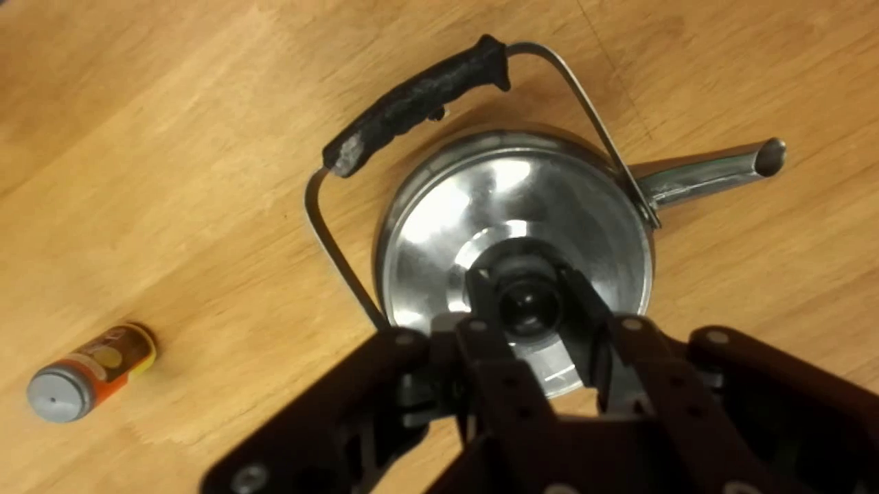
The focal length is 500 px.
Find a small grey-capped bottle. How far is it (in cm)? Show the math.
Pixel: (93, 374)
Endpoints: (78, 348), (107, 398)
Size in the image = sqrt((107 - 78)^2 + (398 - 348)^2) = 58 px
Actual size: about 2.7 cm
Distance from the camera = focal length * actual size / size in the image = 500 * 2.7 / 58 = 23.3 cm
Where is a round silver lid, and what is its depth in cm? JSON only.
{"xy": [590, 206], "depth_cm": 17.0}
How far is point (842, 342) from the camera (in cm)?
26.0
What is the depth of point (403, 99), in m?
0.176
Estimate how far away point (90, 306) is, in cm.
27.0
